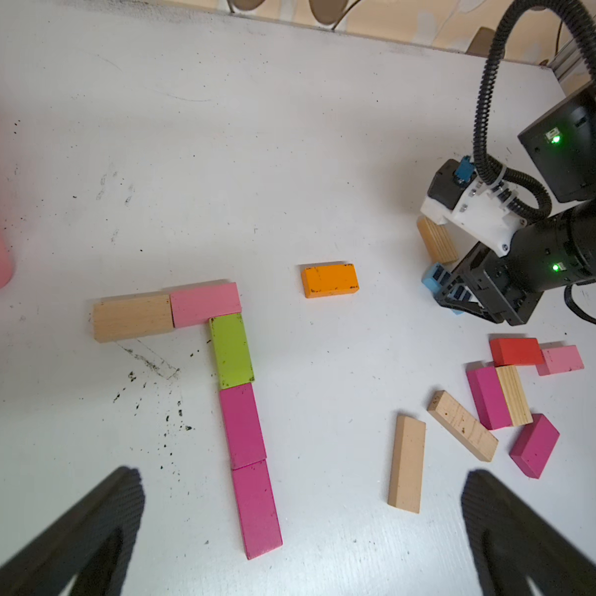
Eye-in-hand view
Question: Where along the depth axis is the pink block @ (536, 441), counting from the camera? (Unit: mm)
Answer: 352 mm

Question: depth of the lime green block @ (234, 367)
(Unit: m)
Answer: 0.289 m

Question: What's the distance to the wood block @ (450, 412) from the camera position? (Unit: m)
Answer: 0.335 m

